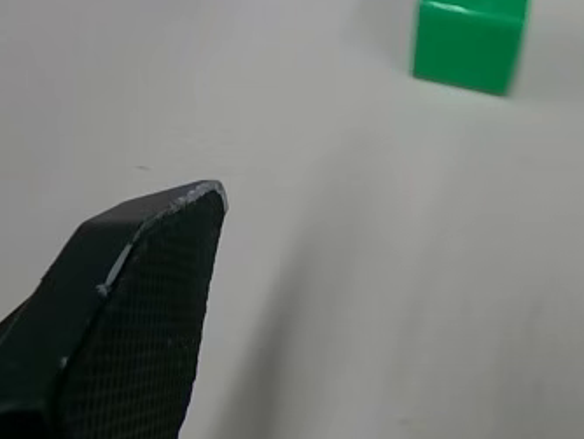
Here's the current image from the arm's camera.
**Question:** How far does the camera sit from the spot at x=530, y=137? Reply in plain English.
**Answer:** The distance between the lens and the spot at x=530, y=137 is 19.9 centimetres.

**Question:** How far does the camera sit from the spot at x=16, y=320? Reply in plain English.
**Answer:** The distance between the lens and the spot at x=16, y=320 is 6.8 centimetres.

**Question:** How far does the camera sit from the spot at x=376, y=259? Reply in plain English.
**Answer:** The distance between the lens and the spot at x=376, y=259 is 17.8 centimetres.

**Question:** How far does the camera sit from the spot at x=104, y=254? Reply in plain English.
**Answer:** The distance between the lens and the spot at x=104, y=254 is 7.4 centimetres.

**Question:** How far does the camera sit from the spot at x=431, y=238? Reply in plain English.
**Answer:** The distance between the lens and the spot at x=431, y=238 is 18.1 centimetres.

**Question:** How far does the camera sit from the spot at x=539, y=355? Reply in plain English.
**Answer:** The distance between the lens and the spot at x=539, y=355 is 16.0 centimetres.

